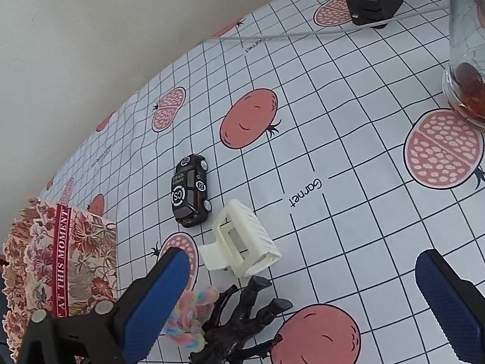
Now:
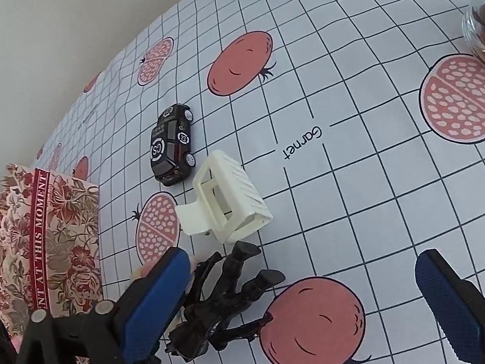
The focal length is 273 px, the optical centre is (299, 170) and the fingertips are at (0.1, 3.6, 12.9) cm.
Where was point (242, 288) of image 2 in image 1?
[257, 314]
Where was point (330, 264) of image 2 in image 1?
[330, 293]
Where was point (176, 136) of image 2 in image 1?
[194, 184]
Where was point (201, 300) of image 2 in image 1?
[220, 325]
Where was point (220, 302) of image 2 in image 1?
[237, 326]
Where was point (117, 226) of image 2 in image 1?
[136, 260]
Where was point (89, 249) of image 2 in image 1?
[108, 280]
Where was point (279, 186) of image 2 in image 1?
[286, 229]
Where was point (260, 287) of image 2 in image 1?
[273, 312]
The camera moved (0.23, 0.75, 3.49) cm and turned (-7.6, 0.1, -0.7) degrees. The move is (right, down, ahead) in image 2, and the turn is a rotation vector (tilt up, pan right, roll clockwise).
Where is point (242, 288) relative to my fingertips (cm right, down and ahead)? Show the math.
In image 1: (257, 314)
Lens distortion: too large to triangulate
Depth by eye ≈ 14.4 cm
Right of the camera ≈ -3.3 cm
Down from the camera ≈ 6.8 cm
From the fingertips = (right, down, depth) - fingertips = (-3.3, 6.8, 14.4) - (0.1, 3.6, 12.9) = (-3.4, 3.2, 1.5) cm
Between the fingers? no
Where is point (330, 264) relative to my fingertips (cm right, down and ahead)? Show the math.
In image 1: (330, 293)
Lens distortion: too large to triangulate
Depth by eye ≈ 15.3 cm
Right of the camera ≈ 1.8 cm
Down from the camera ≈ 5.6 cm
From the fingertips = (right, down, depth) - fingertips = (1.8, 5.6, 15.3) - (0.1, 3.6, 12.9) = (1.7, 2.0, 2.4) cm
Between the fingers? no
